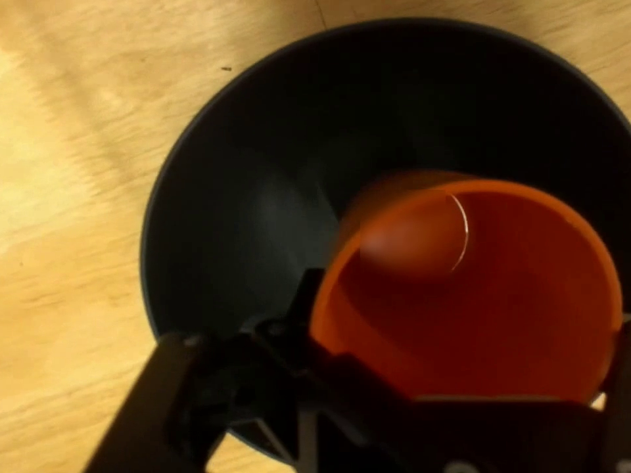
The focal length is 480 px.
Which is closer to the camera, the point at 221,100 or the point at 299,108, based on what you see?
the point at 221,100

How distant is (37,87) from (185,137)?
4.05 inches

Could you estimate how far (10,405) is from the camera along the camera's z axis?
27.9 cm

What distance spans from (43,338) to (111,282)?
2.09 inches

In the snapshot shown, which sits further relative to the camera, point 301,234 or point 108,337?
point 108,337

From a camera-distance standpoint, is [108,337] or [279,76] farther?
[108,337]

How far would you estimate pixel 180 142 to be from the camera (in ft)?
0.501

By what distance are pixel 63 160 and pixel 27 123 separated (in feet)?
0.066

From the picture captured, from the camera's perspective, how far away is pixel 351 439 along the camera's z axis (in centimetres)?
8.2

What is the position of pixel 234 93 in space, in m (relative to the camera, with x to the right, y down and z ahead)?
(-0.024, -0.043, 0.147)

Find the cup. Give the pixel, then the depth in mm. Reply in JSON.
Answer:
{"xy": [476, 295], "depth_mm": 191}

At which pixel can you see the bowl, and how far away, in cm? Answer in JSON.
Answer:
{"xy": [287, 151], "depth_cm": 20.4}

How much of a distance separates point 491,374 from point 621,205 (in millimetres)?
70

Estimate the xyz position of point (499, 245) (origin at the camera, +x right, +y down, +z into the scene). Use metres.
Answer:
(0.072, 0.003, 0.184)

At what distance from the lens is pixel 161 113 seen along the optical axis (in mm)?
212

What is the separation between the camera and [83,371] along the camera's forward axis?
26.6cm

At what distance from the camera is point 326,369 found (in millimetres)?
95

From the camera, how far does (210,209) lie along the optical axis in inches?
7.62

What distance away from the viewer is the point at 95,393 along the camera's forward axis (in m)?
0.271
